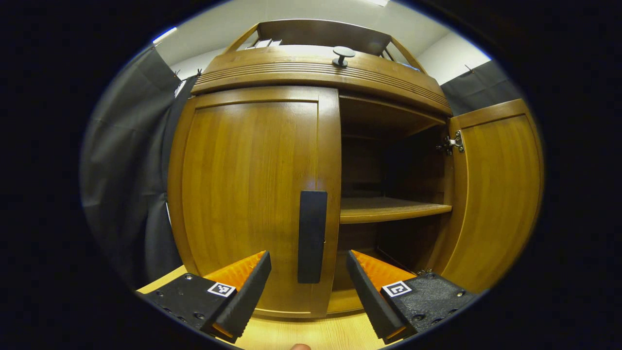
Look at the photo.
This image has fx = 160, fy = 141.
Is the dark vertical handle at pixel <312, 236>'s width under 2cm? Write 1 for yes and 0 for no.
0
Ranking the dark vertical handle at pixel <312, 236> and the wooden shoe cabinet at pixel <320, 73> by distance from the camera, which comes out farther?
wooden shoe cabinet
